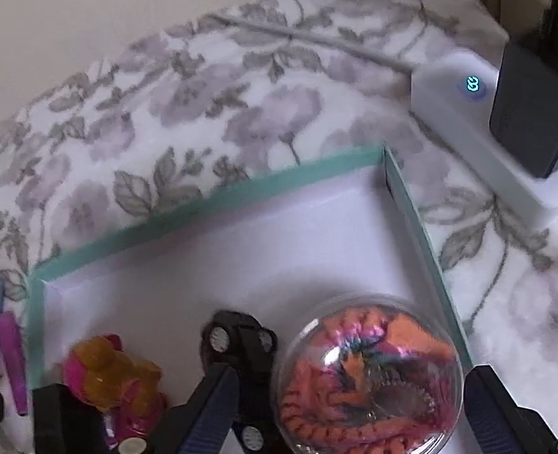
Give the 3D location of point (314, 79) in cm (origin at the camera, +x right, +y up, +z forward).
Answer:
(2.2, 10.4, 26.3)

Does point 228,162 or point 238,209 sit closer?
point 238,209

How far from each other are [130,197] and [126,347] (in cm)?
10.4

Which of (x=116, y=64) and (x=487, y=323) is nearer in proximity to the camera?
(x=487, y=323)

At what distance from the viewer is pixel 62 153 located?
0.311 metres

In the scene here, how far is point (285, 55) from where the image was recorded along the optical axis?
283 millimetres

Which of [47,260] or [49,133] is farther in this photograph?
[49,133]

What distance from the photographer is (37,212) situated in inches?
11.33

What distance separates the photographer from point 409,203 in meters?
0.172

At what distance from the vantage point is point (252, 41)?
304 millimetres

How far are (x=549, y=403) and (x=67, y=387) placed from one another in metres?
0.241

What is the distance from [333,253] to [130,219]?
5.50 inches

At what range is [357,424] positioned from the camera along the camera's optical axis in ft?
0.395

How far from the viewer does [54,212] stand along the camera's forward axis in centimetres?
28.0

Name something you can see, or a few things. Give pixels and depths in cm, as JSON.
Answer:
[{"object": "teal-rimmed white tray", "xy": [214, 205], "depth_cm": 20.5}, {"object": "black adapter", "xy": [519, 135], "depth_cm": 15.2}, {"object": "black toy car", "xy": [245, 358], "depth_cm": 15.7}]

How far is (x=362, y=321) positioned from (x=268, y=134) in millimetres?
154

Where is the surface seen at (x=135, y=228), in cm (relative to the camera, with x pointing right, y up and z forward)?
(-8.0, 0.0, 20.8)

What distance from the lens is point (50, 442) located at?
153mm
